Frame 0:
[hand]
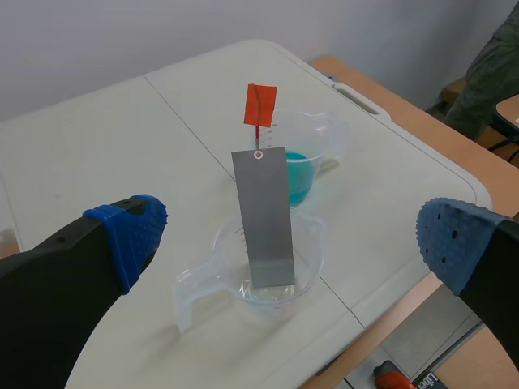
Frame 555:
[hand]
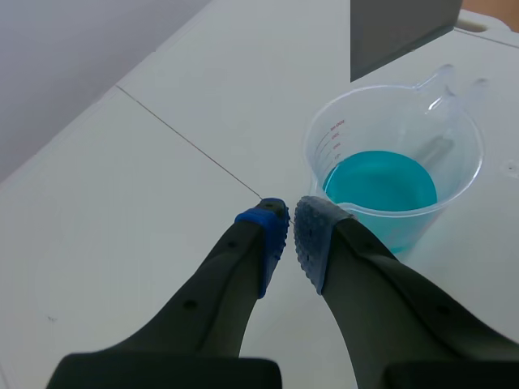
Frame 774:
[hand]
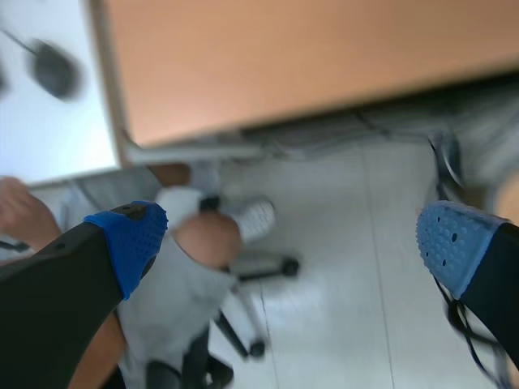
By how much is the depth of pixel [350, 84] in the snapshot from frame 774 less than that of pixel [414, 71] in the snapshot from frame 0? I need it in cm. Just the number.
117.4
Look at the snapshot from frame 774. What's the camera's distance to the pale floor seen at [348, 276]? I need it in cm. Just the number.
111.9
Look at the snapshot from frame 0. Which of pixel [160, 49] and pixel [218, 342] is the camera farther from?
pixel [160, 49]
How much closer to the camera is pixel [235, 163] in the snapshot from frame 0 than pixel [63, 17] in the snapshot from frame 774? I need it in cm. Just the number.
19.7
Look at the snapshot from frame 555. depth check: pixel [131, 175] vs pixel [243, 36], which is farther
pixel [243, 36]
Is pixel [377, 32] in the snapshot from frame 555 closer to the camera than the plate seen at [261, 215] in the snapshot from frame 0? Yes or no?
No
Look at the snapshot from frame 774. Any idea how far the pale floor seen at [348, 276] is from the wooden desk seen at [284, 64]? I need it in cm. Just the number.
91.5
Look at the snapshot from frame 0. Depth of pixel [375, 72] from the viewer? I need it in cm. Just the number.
131.1
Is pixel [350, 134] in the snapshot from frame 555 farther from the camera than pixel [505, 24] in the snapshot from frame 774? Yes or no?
No
